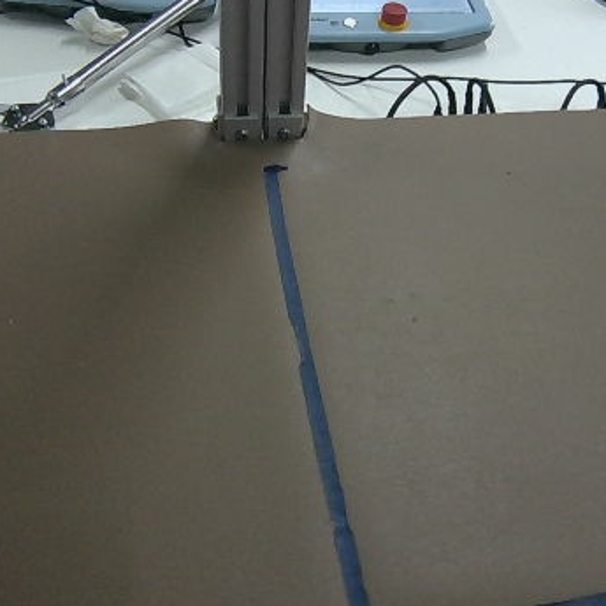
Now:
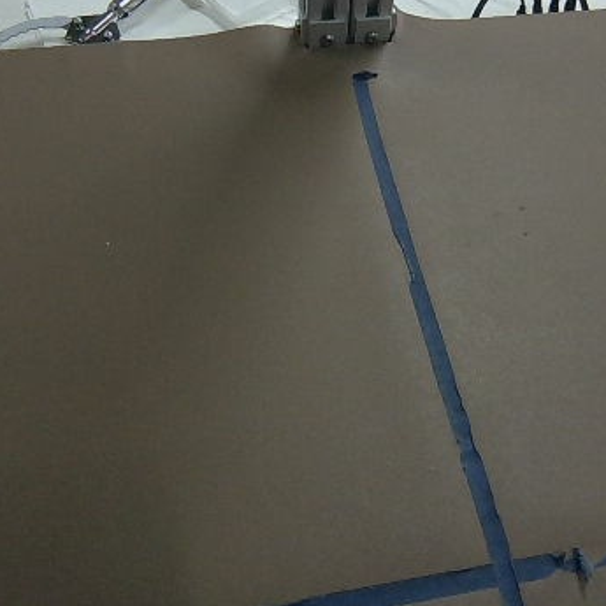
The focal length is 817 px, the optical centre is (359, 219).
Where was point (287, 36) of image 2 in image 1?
[205, 129]
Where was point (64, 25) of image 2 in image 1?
[1, 112]
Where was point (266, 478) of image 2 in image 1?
[140, 552]
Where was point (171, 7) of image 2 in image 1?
[108, 98]
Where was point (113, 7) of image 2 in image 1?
[50, 97]
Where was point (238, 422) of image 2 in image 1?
[119, 497]
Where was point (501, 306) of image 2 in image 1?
[386, 388]
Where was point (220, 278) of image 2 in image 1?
[117, 356]
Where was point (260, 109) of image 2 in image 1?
[174, 197]
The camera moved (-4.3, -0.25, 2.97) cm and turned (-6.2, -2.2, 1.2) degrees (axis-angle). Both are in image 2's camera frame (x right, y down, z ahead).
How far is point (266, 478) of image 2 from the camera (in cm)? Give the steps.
Same point in image 1: (140, 552)
Lens distortion: small
With the camera's turn undone = (140, 552) rotated by (6.2, 2.2, -1.2) degrees = (186, 454)
Shift in x = 186 - 266 = -80 px
Pixels from centre = 186 - 359 = -173 px
Depth = (focal length × move right - pixels from centre × move ahead) / shift = (817 × (-4.3) - (-173) × 2.97) / (-80) = (-3513.1 - (-513.81)) / (-80) = -2999.29 / (-80) = 37.5 cm
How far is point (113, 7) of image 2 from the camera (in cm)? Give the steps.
Same point in image 1: (50, 97)
Lens distortion: small
With the camera's turn undone = (50, 97) rotated by (6.2, 2.2, -1.2) degrees = (76, 13)
Shift in x = 76 - 113 = -37 px
Pixels from centre = 76 - 359 = -283 px
Depth = (focal length × move right - pixels from centre × move ahead) / shift = (817 × (-4.3) - (-283) × 2.97) / (-37) = (-3513.1 - (-840.51)) / (-37) = -2672.59 / (-37) = 72.2 cm
